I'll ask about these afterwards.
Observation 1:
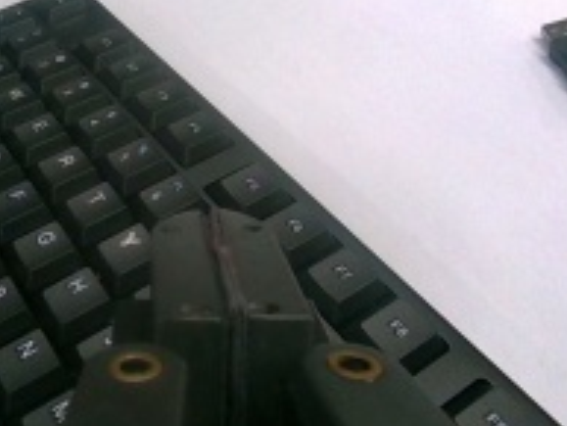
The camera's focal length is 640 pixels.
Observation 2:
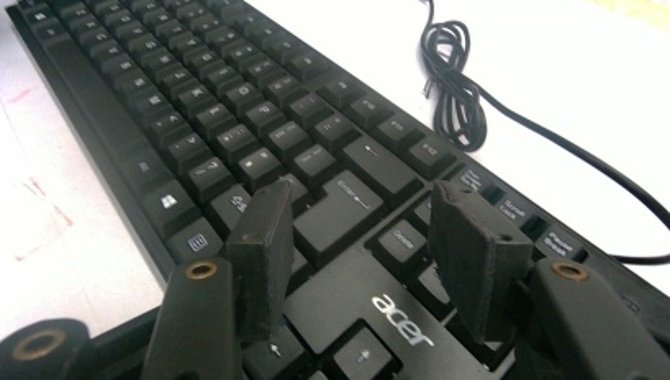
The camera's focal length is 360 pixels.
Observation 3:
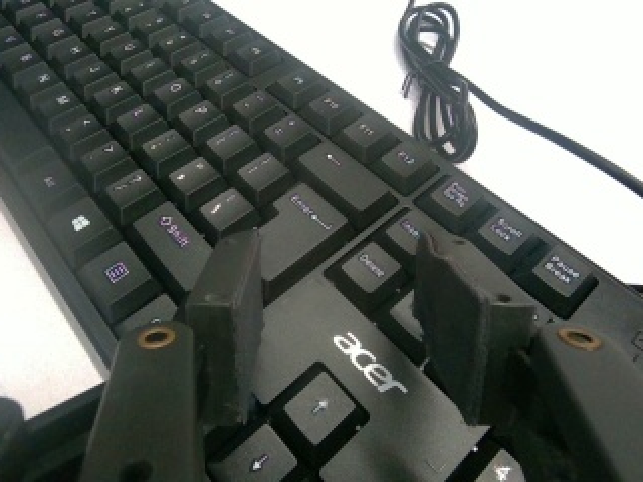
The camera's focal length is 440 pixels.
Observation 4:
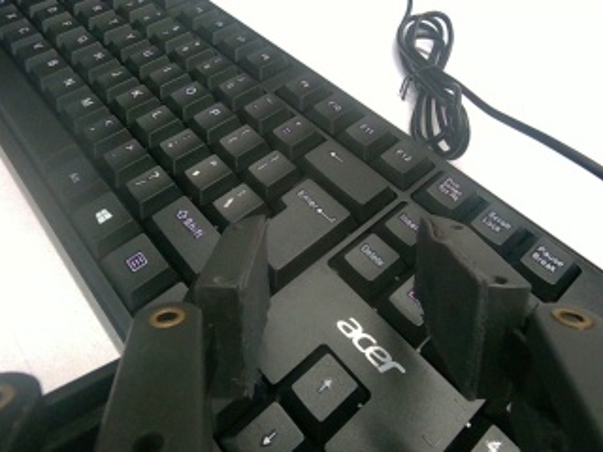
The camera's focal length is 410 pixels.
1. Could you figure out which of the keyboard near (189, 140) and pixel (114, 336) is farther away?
the keyboard near (189, 140)
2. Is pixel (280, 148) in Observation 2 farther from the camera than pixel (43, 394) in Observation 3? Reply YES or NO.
YES
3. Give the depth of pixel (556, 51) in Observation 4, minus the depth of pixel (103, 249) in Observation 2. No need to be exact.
9 centimetres
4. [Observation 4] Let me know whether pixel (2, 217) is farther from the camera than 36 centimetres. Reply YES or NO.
NO
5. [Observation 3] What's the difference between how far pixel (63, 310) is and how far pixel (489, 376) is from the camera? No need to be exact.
around 7 centimetres
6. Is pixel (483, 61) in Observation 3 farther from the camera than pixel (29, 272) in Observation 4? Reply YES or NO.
YES
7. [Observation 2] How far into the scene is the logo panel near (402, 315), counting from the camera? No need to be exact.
around 12 centimetres
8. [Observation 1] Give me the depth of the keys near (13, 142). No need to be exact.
around 19 centimetres
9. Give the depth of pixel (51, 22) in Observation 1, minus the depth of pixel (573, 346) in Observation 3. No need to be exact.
17 centimetres
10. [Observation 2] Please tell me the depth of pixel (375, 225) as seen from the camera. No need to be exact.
around 14 centimetres
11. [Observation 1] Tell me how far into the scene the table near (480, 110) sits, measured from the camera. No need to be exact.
around 26 centimetres
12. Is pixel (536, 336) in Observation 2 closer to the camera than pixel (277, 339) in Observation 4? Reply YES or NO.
YES
